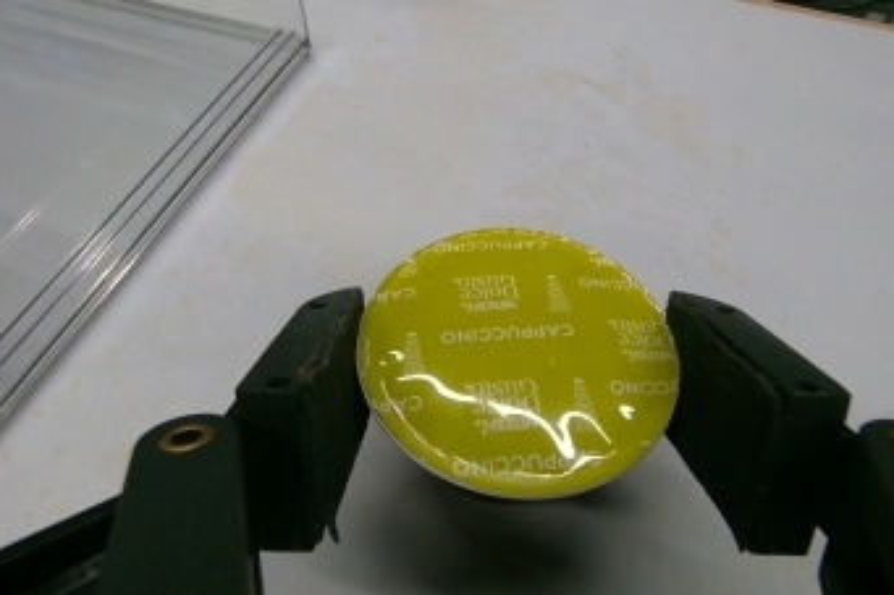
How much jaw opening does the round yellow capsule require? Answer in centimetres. Maybe 4.8 cm.
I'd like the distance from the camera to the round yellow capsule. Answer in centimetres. Approximately 8.6 cm.
